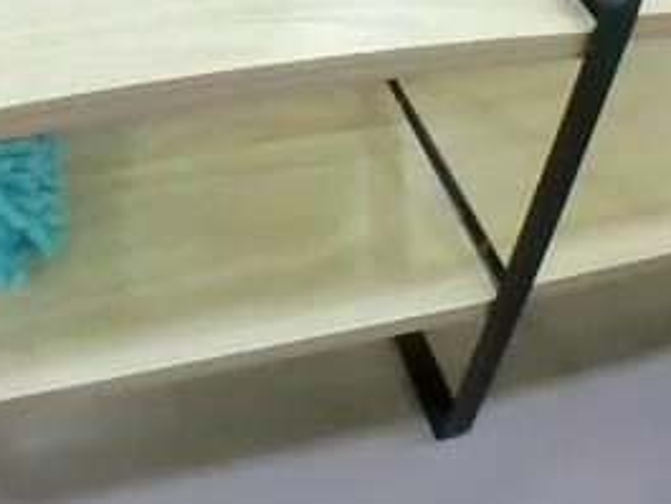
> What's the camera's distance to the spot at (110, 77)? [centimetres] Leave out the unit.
30.6
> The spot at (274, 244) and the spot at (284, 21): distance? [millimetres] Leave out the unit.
186
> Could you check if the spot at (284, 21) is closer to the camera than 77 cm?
Yes.
